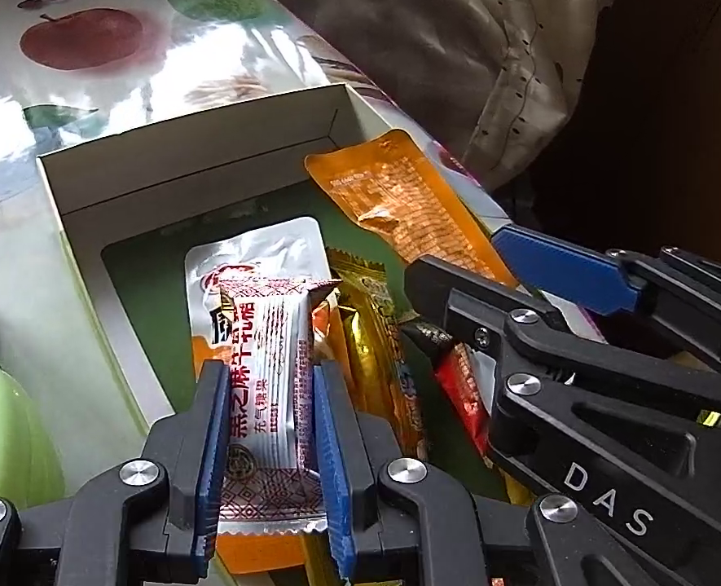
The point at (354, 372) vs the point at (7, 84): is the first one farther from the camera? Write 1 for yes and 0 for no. 0
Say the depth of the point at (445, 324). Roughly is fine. approximately 14 centimetres
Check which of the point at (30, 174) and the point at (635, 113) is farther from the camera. the point at (635, 113)
